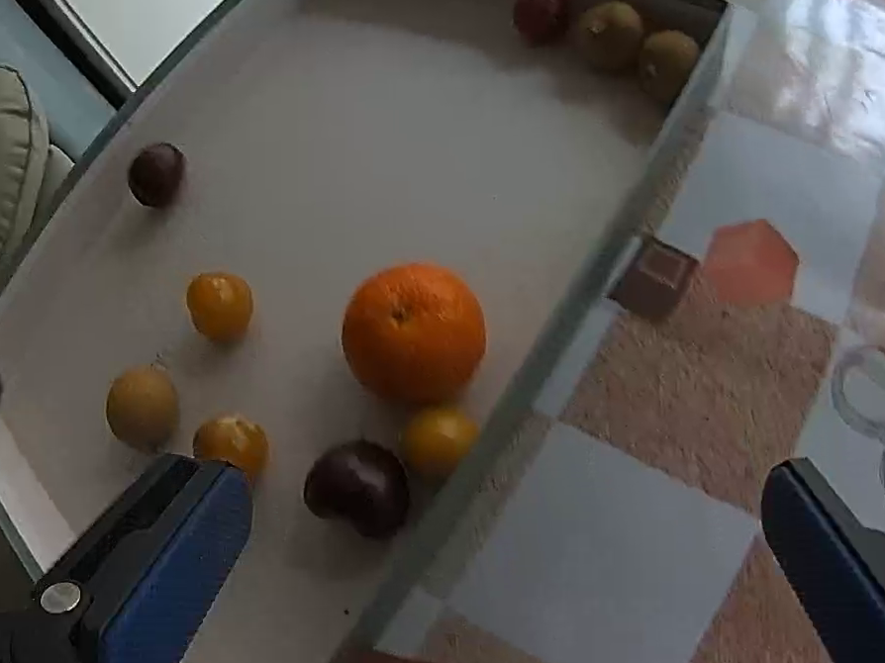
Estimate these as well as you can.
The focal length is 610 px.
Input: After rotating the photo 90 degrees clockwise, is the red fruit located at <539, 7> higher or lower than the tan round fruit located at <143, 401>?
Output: lower
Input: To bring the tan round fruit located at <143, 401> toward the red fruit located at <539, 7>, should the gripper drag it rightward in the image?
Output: yes
